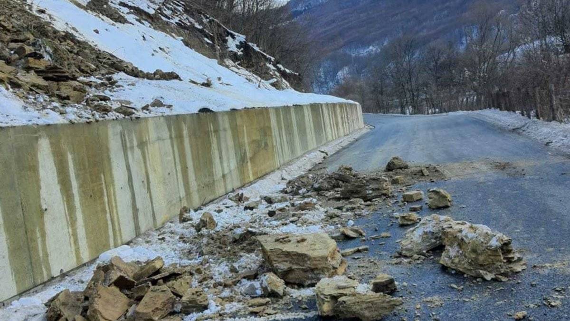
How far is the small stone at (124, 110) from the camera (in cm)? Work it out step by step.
Opposite edges: (115, 108), (135, 113)
Physical size ≈ 31.6 cm
Size in the image = √((135 - 115)² + (113 - 108)²) = 21 px
Focal length ≈ 430 px
Depth = focal length · physical size / size in the image = 430 · 31.6 / 21 = 647.0 cm
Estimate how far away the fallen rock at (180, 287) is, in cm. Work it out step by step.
Opposite edges: (165, 285), (191, 285)
Physical size ≈ 25.0 cm
Size in the image = 191 - 165 = 26 px
Depth = focal length · physical size / size in the image = 430 · 25.0 / 26 = 413.5 cm
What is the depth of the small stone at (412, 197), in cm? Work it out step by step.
Opposite edges: (402, 198), (423, 194)
Physical size ≈ 35.2 cm
Size in the image = √((423 - 402)² + (198 - 194)²) = 21 px
Depth = focal length · physical size / size in the image = 430 · 35.2 / 21 = 720.8 cm
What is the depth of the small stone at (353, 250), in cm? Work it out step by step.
Opposite edges: (341, 253), (368, 248)
Physical size ≈ 33.7 cm
Size in the image = √((368 - 341)² + (253 - 248)²) = 27 px
Depth = focal length · physical size / size in the image = 430 · 33.7 / 27 = 536.7 cm
